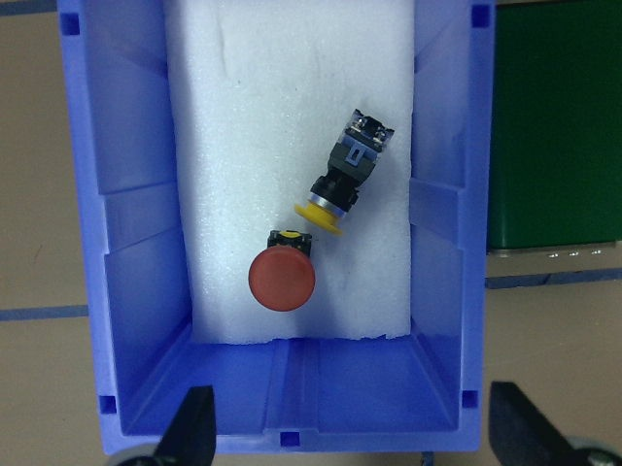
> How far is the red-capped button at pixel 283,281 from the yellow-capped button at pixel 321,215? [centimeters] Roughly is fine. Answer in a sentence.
The yellow-capped button at pixel 321,215 lies at a distance from the red-capped button at pixel 283,281 of about 6 centimeters.
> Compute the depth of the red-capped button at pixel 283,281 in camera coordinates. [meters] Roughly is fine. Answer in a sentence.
From the viewpoint of this photo, the red-capped button at pixel 283,281 is 0.25 meters away.
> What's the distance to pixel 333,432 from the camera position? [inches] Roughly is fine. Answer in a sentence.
Looking through the camera, pixel 333,432 is about 9 inches away.
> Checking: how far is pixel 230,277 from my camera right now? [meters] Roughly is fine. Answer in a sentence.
The distance from the camera to pixel 230,277 is 0.33 meters.
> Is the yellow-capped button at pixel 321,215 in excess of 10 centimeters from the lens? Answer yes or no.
yes
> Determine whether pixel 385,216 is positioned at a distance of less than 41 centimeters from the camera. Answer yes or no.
yes
